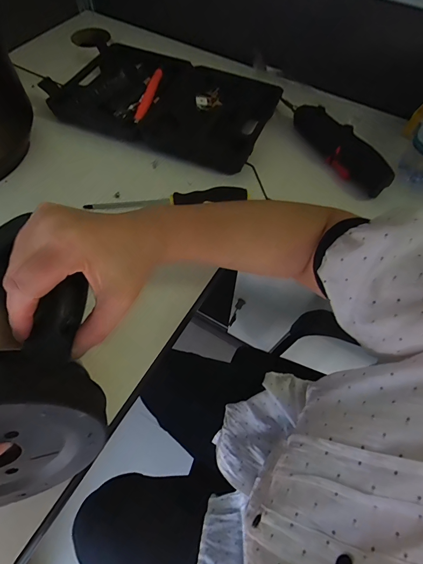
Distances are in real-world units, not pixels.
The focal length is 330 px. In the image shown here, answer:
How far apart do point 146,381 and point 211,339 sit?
53.3 cm

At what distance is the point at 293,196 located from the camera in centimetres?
55.2

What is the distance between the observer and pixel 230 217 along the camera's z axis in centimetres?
29.9

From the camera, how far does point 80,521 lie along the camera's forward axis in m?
0.541

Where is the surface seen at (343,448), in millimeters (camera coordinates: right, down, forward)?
(99, 125, 245)

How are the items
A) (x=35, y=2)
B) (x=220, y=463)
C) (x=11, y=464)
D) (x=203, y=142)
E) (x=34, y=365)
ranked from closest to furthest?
(x=34, y=365)
(x=11, y=464)
(x=220, y=463)
(x=203, y=142)
(x=35, y=2)

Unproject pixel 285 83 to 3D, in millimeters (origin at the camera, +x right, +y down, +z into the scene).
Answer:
(130, -349, 576)

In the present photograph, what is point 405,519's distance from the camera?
200mm

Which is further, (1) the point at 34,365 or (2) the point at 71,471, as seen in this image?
(2) the point at 71,471

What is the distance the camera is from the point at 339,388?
0.288 metres

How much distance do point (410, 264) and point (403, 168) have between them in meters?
0.306

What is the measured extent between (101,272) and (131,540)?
1.731ft

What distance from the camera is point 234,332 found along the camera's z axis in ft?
3.363

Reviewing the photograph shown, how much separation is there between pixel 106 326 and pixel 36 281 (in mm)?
55

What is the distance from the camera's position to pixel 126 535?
530mm

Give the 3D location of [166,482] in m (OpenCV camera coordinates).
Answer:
(-0.081, 0.360, 0.587)

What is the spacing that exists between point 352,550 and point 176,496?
1.420 feet

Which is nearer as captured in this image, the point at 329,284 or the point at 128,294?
the point at 128,294

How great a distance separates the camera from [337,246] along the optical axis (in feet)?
0.948

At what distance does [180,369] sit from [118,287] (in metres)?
0.451

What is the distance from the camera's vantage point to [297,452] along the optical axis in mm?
276

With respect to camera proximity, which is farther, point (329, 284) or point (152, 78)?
point (152, 78)

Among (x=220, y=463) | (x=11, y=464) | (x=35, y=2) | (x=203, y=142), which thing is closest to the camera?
(x=11, y=464)
